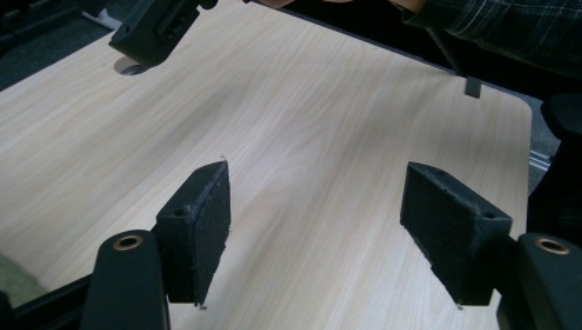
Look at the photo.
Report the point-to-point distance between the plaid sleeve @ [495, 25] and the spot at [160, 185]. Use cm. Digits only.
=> 35.1
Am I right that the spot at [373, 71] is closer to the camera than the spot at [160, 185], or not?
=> No
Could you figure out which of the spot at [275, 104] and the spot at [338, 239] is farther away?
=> spot at [275, 104]
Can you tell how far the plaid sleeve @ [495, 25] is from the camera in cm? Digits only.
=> 26.7
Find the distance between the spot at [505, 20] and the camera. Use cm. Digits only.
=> 26.4
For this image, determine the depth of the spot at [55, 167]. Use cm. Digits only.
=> 30.5
